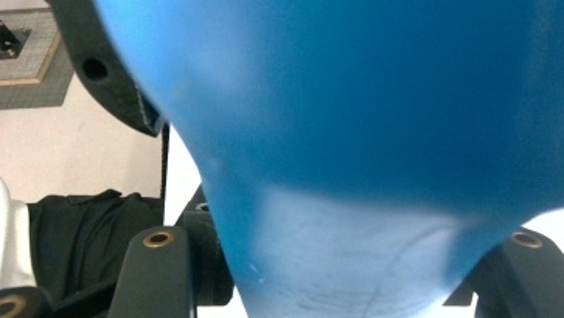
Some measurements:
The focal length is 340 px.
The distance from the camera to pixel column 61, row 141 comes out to 1.12 meters.
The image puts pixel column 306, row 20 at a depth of 0.04 meters.
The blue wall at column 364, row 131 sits 0.04 meters from the camera.
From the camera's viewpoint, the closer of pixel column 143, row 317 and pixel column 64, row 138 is pixel column 143, row 317.
